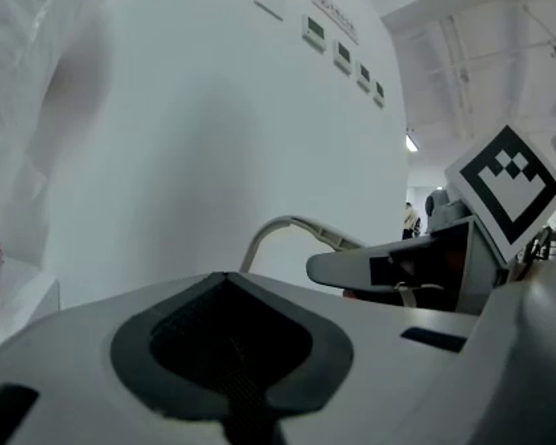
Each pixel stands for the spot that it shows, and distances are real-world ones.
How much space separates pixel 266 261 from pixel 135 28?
1.538 ft

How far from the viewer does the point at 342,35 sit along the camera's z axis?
507 millimetres

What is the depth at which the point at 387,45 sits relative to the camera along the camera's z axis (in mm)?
829

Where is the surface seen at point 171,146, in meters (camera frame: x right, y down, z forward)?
(-0.149, -0.106, 0.241)

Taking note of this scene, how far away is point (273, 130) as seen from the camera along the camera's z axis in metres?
0.362

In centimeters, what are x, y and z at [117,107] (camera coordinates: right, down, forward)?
(-20.8, -14.6, 17.7)

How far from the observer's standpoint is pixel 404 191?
3.170 ft

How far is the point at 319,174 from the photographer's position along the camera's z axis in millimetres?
472

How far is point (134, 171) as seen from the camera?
21.3 cm

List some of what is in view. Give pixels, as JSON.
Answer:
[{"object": "curved handle", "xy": [283, 223]}]

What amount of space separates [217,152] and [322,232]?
0.674 ft

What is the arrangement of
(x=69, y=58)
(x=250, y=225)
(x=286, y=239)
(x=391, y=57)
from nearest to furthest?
(x=69, y=58)
(x=250, y=225)
(x=286, y=239)
(x=391, y=57)

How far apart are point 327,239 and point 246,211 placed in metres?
0.190

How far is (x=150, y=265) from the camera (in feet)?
0.826

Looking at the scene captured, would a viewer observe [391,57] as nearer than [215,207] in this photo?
No

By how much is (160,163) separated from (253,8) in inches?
15.86

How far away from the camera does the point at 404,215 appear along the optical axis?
3.267 ft

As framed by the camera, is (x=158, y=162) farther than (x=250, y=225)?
No
